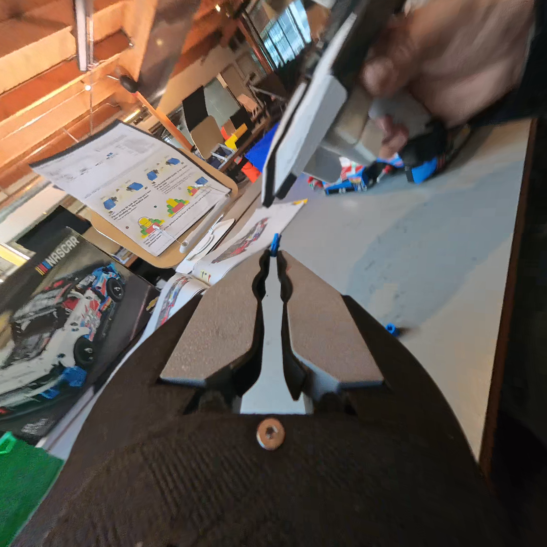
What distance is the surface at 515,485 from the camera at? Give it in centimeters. 10.6
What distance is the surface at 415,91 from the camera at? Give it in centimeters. 16.2
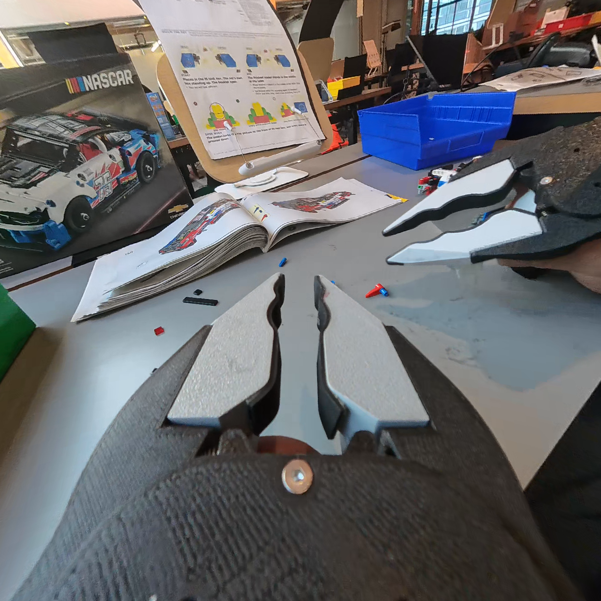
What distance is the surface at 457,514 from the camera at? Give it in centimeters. 4.5
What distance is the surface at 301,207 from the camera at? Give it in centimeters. 43.9
